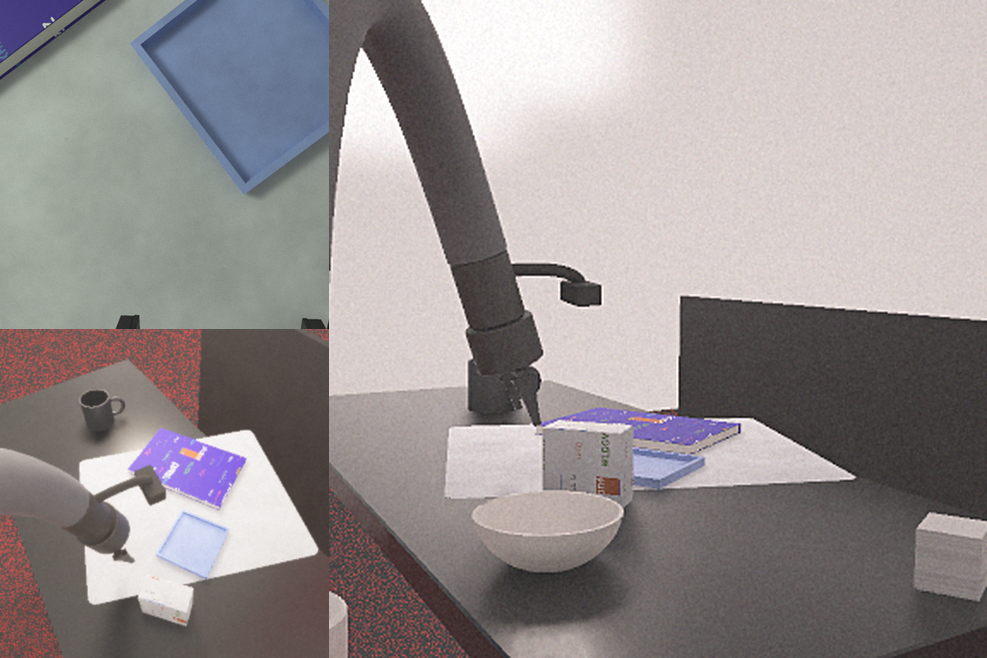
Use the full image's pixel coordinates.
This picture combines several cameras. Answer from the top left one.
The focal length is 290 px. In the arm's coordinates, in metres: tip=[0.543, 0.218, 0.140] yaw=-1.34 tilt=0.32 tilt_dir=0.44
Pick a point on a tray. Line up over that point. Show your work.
Tray: at (259, 77)
Spot straight below the gripper: (219, 269)
Gap right in the image ~ 0.023 m
Gap up in the image ~ 0.121 m
Image right, in the arm's axes = (cos(yaw), sin(yaw)) = (cos(-1.34), sin(-1.34)) = (0.229, -0.973)
Image up, in the arm's axes = (-sin(yaw), cos(yaw)) = (0.973, 0.229)
Move = gap right * image right + gap up * image up = 0.023 * (0.229, -0.973) + 0.121 * (0.973, 0.229) = (0.123, 0.005) m
New position = tip + move = (0.543, 0.218) + (0.123, 0.005) = (0.666, 0.223) m
Length of the move = sqrt(0.123**2 + 0.005**2) = 0.123 m
Lined up already (within 0.02 m)? 0.123 >= 0.02, so no
